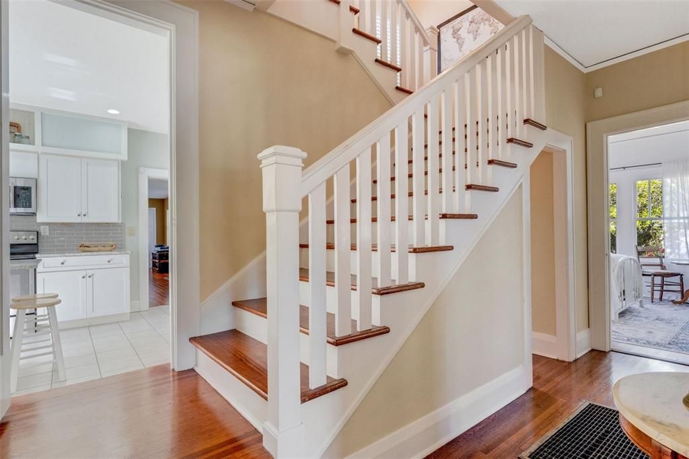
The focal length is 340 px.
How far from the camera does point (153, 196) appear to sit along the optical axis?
38.5ft

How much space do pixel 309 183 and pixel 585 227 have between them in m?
3.15

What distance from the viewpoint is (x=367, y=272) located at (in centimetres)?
154

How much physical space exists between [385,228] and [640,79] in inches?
121

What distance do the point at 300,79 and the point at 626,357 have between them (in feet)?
12.3

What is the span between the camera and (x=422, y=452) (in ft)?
5.78

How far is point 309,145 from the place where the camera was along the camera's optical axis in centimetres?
275

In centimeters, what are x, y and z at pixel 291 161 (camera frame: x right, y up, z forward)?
(-21, 26, 132)

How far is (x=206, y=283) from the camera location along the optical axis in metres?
2.27

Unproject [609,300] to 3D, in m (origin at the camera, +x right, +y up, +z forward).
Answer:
(2.50, -0.67, 3.21)

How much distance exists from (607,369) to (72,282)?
5.68m

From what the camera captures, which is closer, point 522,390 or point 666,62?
point 522,390

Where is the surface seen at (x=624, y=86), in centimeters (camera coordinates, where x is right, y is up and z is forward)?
(255, 130, 310)

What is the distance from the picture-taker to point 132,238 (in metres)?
4.91

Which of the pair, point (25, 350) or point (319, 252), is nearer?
point (319, 252)

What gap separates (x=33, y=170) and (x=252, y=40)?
11.8 ft

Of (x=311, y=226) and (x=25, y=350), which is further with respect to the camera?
(x=25, y=350)

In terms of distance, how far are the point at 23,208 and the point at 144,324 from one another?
1998 millimetres

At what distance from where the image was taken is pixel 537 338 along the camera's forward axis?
3229 millimetres

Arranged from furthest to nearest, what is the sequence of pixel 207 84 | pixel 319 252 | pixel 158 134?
pixel 158 134
pixel 207 84
pixel 319 252

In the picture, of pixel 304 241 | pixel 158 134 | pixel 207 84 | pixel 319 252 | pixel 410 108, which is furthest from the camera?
pixel 158 134

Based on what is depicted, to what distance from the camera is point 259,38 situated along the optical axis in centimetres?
254

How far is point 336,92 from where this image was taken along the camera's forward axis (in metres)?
2.93
